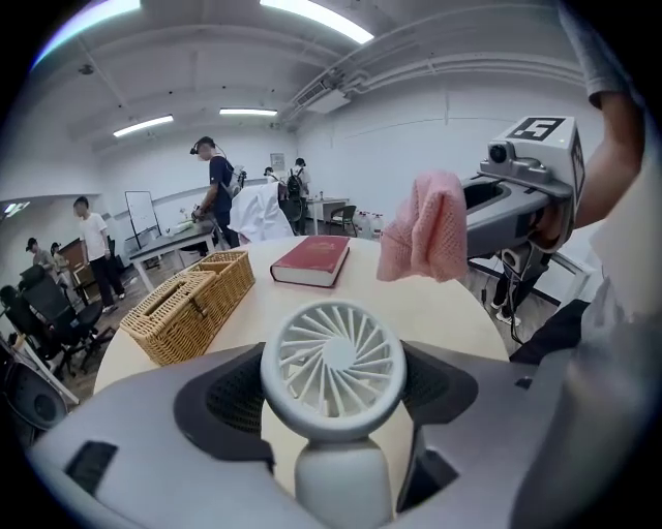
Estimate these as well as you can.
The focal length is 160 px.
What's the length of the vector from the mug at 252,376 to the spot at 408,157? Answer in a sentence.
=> The camera can't see the mug from here.
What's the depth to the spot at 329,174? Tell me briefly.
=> Somewhere near 3.69 metres.
